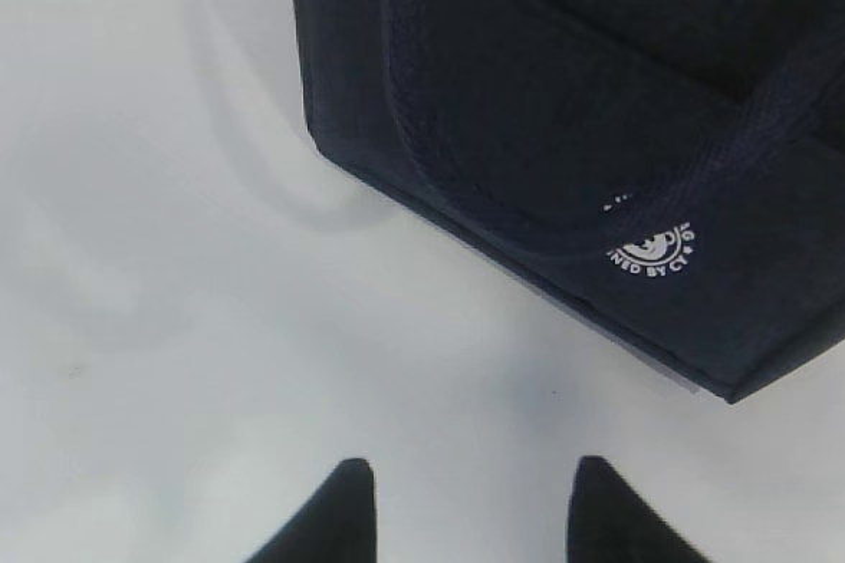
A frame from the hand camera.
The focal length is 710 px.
> Tell me how far into the scene the bag at pixel (x=575, y=129) sits, measured from the camera. [inches] Round it. Number only.
9
> Shift needed to aim at the bag at pixel (x=575, y=129), excluding any forward motion? [inches] Round it. Number only. Count right and up as positive.
[+1, +2]
